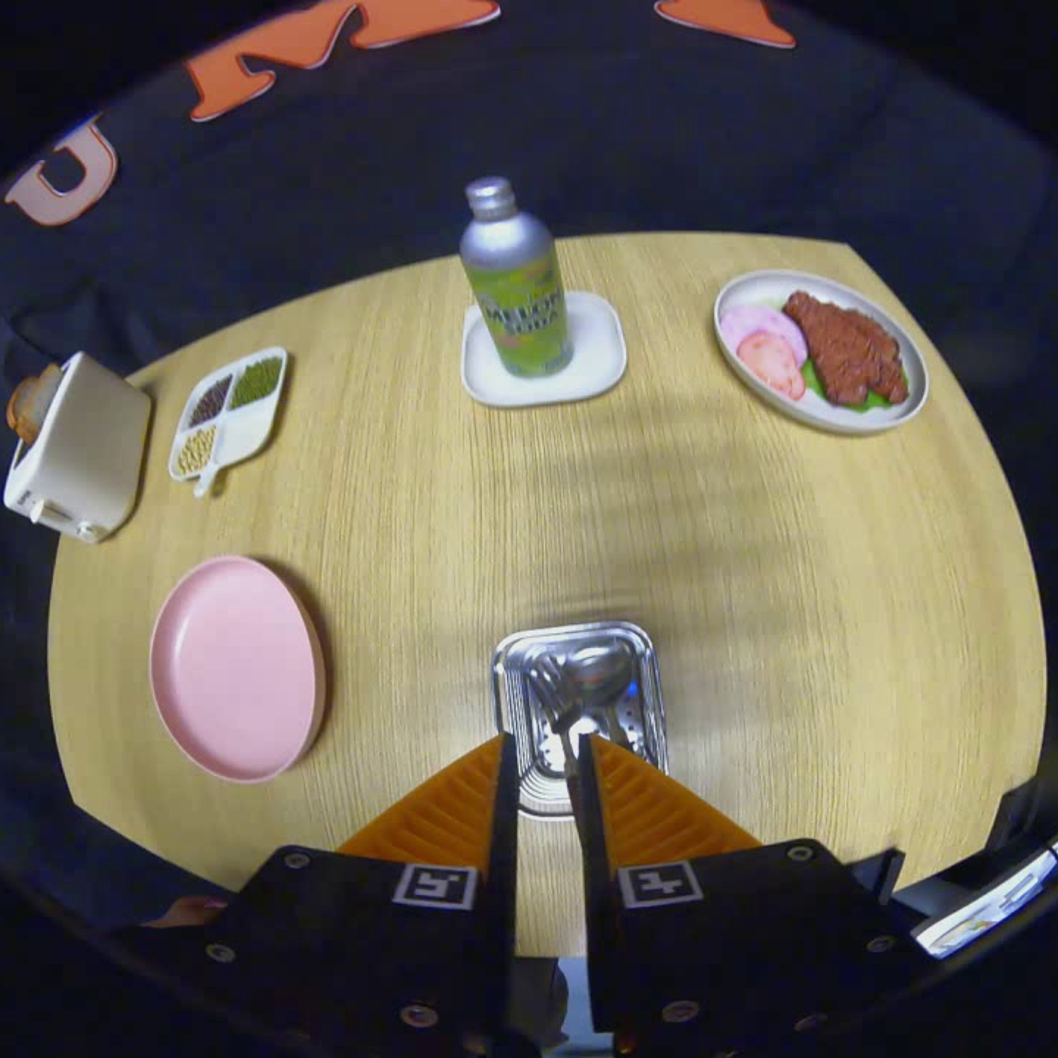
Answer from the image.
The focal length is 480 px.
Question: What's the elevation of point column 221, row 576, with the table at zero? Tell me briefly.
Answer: Relative to the table, the height of point column 221, row 576 is 17 millimeters.

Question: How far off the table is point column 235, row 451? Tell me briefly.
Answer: Point column 235, row 451 is 17 millimeters above the table.

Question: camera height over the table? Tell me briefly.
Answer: The lens's height over the table is 314 millimeters.

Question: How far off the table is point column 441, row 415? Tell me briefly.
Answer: Point column 441, row 415 is 0 millimeters above the table.

